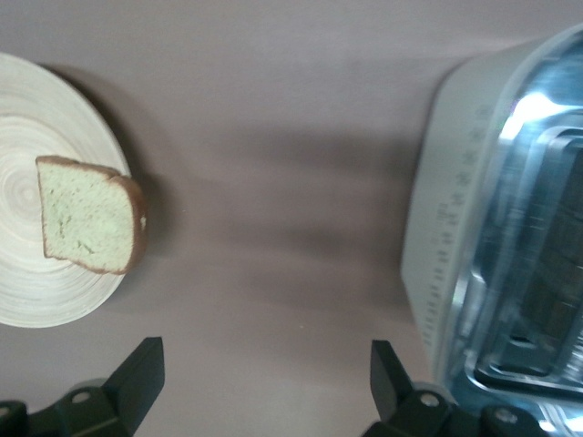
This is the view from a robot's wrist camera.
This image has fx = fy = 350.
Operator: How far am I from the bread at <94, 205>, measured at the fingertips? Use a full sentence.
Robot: Right now, the bread at <94, 205> is 294 mm from the gripper tips.
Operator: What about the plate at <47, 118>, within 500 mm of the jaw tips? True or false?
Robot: True.
